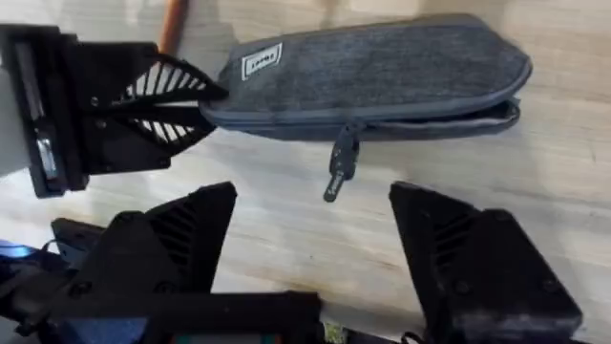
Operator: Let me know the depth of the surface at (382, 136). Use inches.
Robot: Approx. 9 in
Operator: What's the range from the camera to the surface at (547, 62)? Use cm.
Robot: Approx. 26 cm
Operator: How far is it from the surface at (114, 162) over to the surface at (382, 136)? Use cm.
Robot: Approx. 18 cm
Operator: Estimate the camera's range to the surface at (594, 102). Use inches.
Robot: Approx. 10 in
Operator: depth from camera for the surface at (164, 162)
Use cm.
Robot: Approx. 25 cm
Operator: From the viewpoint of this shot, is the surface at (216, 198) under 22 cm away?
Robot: Yes
